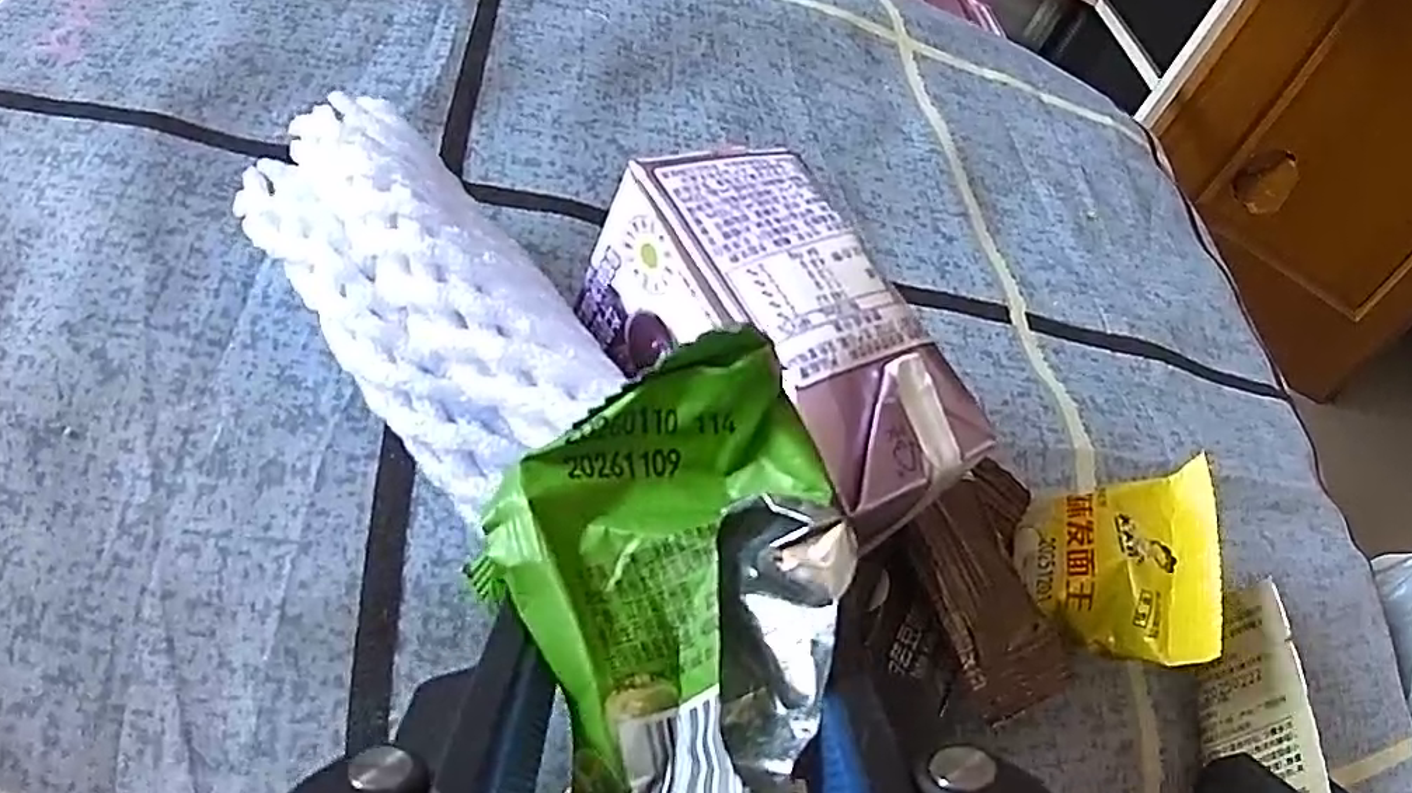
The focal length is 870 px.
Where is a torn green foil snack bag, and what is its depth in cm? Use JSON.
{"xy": [675, 552], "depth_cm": 10.4}
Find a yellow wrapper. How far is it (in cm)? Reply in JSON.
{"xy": [1126, 565], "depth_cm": 15.5}
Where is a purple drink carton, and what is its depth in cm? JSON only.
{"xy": [714, 236], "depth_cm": 13.5}
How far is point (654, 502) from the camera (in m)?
0.11
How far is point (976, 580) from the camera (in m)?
0.15
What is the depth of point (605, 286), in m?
0.16
